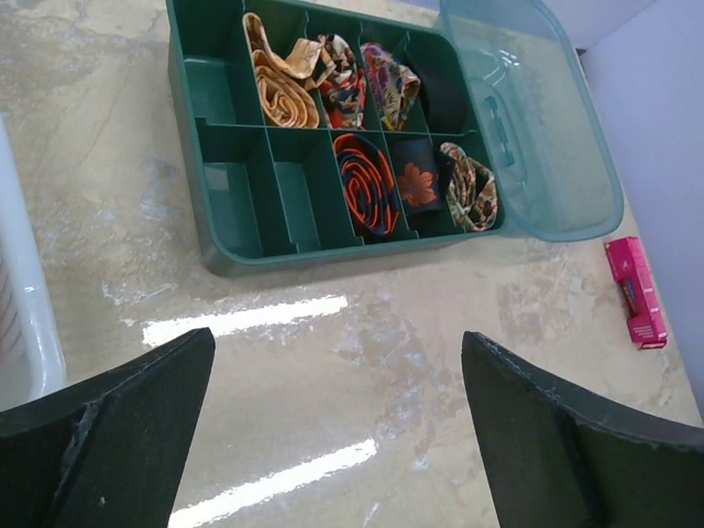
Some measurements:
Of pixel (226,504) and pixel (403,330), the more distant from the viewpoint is pixel (403,330).
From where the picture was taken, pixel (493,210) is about 44.7 centimeters away.
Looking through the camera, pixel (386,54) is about 43.6 centimeters away.
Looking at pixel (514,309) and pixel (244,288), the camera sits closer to pixel (244,288).
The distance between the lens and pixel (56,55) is 35.0 centimeters.
